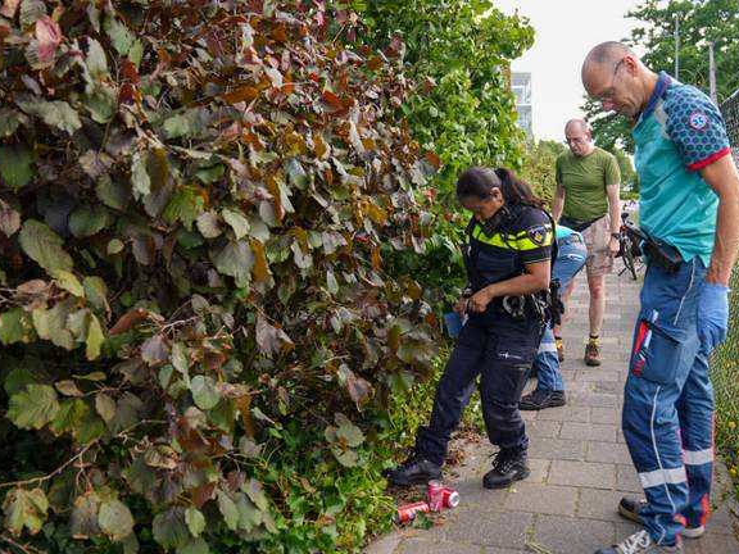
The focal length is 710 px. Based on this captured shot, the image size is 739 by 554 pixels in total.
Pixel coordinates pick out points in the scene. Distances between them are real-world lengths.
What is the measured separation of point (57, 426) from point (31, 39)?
36.8 inches

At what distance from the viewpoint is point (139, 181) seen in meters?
1.76

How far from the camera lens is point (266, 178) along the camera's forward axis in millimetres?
2148

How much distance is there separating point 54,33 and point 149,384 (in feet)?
3.04

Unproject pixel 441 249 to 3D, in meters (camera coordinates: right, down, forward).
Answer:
(0.47, -0.18, 4.59)

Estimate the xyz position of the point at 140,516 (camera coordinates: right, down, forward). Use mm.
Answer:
(-871, 913, 2764)

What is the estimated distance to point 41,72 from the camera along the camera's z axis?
5.59 ft

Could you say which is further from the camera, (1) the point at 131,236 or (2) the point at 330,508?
(2) the point at 330,508

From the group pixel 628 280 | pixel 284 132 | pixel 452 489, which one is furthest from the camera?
pixel 628 280

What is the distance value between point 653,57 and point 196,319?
46.0 m

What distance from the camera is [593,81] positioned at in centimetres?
283

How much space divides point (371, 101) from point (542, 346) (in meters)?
2.14

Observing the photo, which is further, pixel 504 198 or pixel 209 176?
pixel 504 198

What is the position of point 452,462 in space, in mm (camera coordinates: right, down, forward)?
(486, 1086, 4117)

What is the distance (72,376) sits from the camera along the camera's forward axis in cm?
206

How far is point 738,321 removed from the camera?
4.54m

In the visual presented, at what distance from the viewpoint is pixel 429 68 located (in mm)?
5049

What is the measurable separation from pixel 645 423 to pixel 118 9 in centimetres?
244

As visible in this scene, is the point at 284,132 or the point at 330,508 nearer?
the point at 284,132

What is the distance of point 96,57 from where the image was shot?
5.82 feet

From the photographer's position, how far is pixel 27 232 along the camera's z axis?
1797 mm

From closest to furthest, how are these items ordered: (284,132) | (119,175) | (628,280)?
(119,175)
(284,132)
(628,280)

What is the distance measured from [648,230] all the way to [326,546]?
1.89 metres
